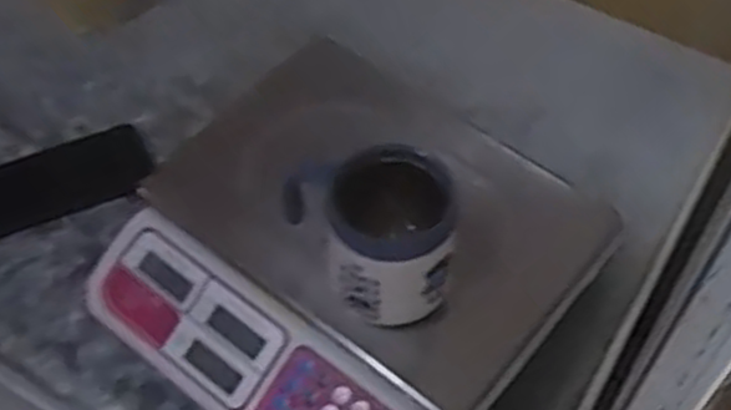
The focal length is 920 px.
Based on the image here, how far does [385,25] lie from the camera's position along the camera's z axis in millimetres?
1062

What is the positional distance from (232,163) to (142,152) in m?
0.214

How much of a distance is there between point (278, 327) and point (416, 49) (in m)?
0.447

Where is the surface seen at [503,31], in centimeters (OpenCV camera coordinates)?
(15.7, -19.6, 105.3)

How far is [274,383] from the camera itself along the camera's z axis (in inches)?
28.33

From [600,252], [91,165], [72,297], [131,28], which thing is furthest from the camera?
[131,28]

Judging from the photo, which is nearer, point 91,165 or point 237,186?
point 237,186

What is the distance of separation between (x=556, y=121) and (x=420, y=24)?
7.74 inches

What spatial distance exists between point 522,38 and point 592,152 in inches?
6.09

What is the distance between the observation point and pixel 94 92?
3.527ft

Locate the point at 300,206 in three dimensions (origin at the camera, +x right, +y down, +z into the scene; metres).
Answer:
(-0.047, 0.001, 0.679)

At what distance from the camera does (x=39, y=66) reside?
3.498 ft

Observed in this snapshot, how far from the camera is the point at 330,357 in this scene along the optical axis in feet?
2.360

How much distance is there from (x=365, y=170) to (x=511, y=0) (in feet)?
1.584

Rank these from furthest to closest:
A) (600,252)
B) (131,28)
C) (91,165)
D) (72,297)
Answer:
(131,28), (91,165), (72,297), (600,252)

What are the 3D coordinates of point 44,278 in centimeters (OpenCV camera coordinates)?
(-29.7, 6.8, 85.8)

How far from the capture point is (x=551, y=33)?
1034mm

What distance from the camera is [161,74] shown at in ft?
3.446

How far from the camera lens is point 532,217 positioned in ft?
2.414

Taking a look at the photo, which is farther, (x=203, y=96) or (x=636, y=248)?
(x=203, y=96)

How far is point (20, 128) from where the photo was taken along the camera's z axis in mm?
988

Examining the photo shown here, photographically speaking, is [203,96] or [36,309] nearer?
[36,309]

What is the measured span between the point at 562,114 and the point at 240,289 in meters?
0.440
